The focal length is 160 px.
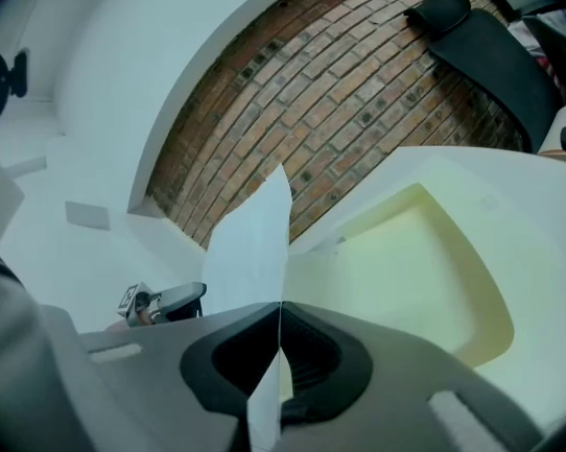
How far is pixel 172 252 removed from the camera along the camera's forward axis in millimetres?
625

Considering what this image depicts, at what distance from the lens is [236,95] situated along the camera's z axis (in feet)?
1.48

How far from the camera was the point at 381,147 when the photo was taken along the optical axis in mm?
454

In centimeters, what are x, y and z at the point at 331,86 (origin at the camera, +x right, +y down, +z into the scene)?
(15.9, -45.7, 40.0)

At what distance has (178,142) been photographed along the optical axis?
54.2cm

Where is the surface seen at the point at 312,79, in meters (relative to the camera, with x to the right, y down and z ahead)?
(0.098, -0.480, 0.400)

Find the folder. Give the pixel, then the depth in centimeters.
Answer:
(417, 264), 17.1 centimeters

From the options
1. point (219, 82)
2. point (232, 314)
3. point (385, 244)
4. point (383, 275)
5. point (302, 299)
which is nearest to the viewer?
point (232, 314)

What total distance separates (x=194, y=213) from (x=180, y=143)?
12.36 inches

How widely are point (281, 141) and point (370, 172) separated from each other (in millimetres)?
328

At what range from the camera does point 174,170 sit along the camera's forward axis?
0.60 meters

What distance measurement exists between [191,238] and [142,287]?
0.57m

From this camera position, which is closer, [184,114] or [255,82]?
[255,82]

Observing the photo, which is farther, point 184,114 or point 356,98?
point 184,114

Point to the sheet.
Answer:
(254,248)

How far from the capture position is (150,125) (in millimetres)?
381

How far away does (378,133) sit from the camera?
0.44m

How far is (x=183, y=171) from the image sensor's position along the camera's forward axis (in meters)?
0.59

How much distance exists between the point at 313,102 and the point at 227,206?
0.50 meters
